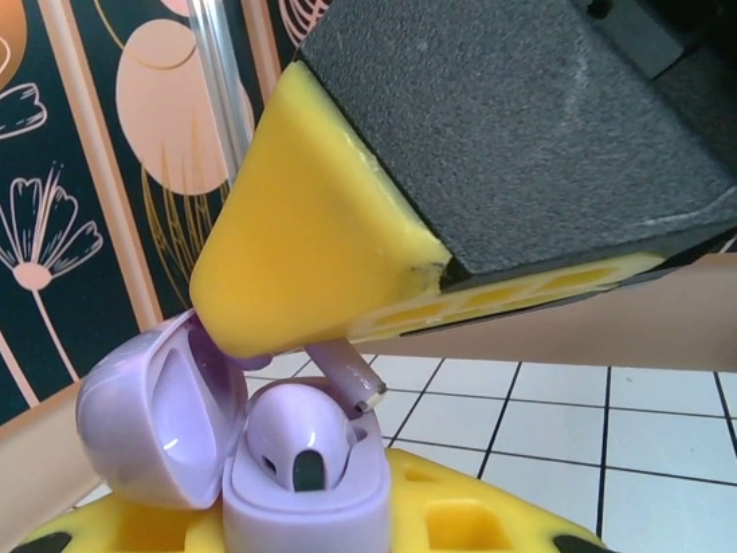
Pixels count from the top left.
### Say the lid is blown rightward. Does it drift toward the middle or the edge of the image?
The middle

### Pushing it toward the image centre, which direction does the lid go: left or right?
Right

